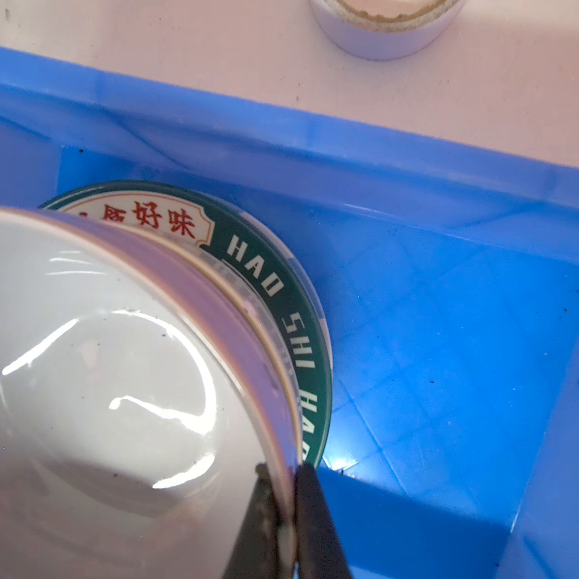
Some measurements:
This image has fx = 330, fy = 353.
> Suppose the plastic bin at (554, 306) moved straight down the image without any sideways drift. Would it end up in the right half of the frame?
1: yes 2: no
1
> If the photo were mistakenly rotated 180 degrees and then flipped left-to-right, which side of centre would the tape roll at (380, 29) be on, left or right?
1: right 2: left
1
